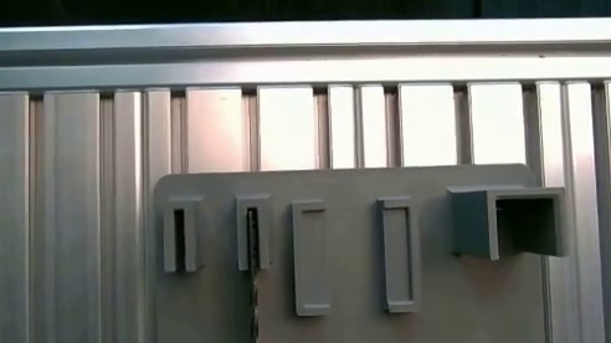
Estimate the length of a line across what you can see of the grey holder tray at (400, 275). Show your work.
Actual size ≈ 20.9 cm
Edge pixels: (158, 314), (545, 314)
Size in pixels = 545 − 158 = 387 px
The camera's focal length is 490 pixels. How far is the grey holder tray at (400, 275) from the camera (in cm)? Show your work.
Depth = focal length × actual size / size in pixels = 490 × 20.9 / 387 = 26.5 cm
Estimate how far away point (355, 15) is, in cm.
108.6
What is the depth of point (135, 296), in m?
0.27
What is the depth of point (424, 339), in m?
0.26
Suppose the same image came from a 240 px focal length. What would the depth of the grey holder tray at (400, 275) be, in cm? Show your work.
Depth = focal length × actual size / size in pixels = 240 × 20.9 / 387 = 13.0 cm
